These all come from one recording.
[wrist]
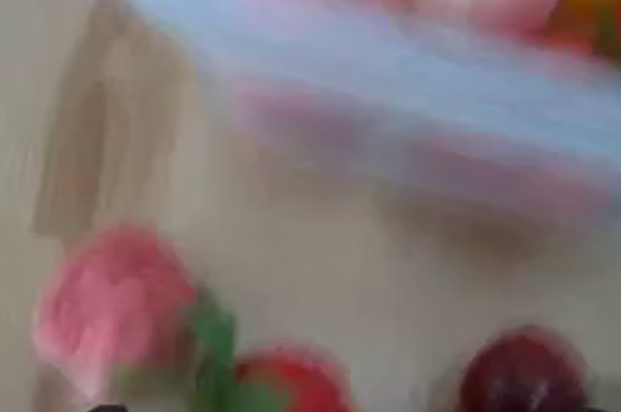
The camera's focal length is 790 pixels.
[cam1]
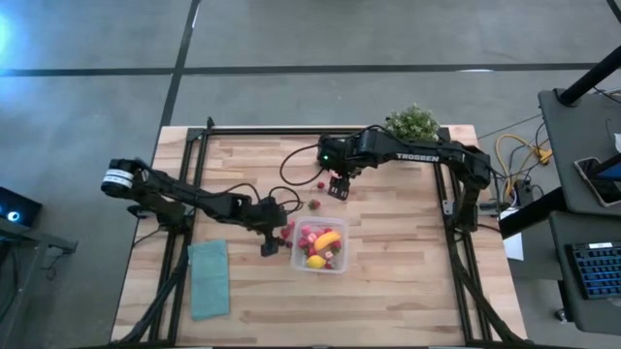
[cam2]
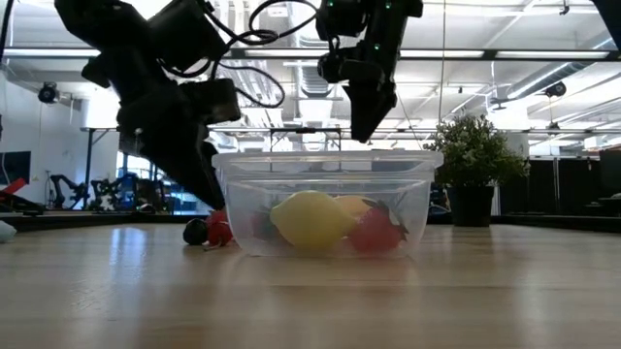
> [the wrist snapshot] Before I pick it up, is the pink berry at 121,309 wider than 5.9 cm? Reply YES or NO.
NO
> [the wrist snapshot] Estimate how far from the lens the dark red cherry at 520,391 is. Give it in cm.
Approximately 13.0 cm
